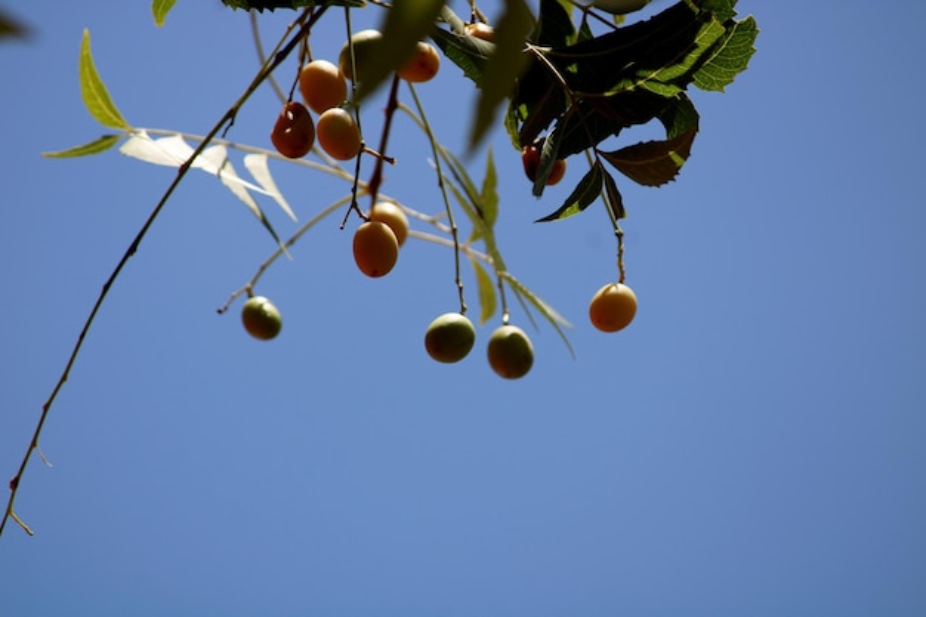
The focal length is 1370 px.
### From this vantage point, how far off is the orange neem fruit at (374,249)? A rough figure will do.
0.37 m.

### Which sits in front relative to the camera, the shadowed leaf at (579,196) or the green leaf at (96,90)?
The shadowed leaf.

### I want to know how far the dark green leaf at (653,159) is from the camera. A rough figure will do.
0.37 m.

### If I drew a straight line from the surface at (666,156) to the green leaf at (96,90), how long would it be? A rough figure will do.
0.19 m.

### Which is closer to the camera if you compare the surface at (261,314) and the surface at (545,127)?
The surface at (545,127).

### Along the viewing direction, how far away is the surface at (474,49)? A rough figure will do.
0.34 m.

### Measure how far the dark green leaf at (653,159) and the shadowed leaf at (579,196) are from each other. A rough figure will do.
0.02 m.

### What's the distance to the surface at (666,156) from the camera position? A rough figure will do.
0.37 m.

